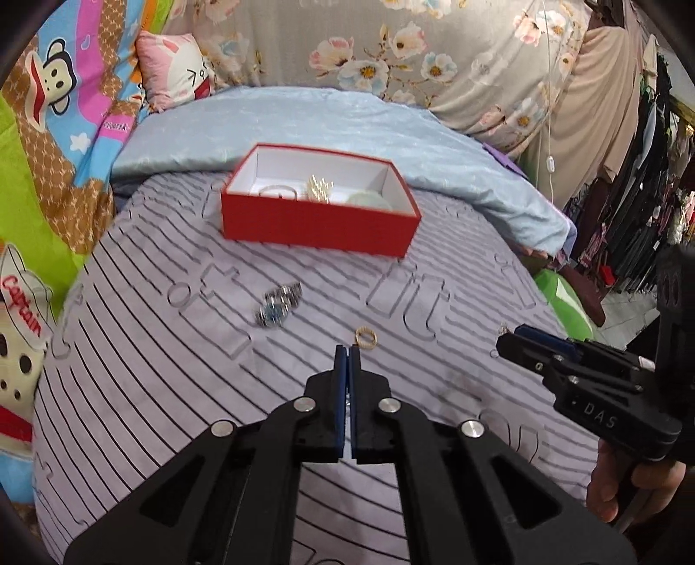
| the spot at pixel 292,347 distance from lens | 0.23 m. |
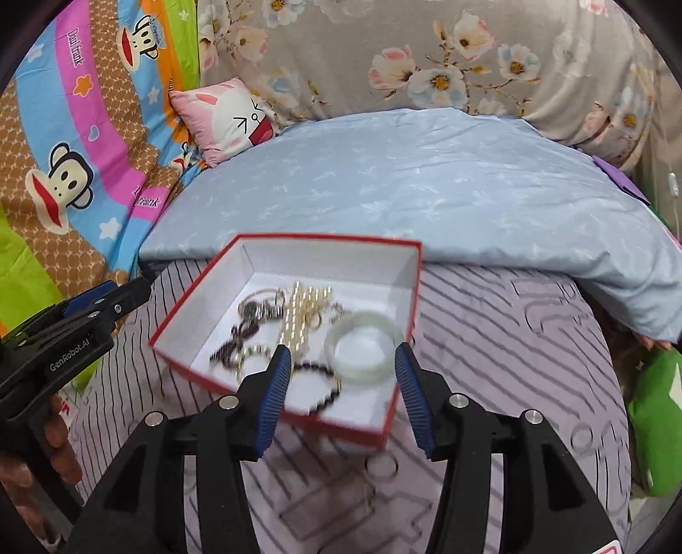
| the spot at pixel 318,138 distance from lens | 0.75 m. |
